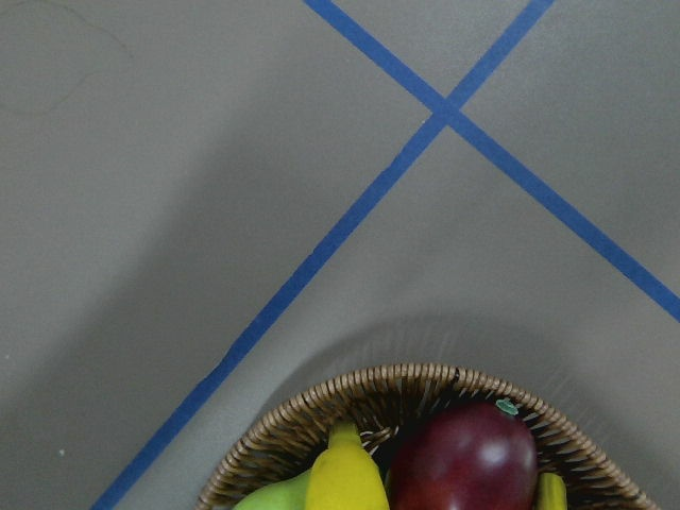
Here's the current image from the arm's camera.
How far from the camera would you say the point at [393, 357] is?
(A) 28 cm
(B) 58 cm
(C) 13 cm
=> A
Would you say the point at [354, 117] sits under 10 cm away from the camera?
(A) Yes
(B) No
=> B
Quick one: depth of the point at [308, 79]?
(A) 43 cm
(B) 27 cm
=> B
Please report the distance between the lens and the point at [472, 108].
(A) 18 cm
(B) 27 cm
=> B
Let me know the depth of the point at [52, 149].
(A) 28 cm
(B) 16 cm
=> A
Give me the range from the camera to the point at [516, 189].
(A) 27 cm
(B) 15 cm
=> A
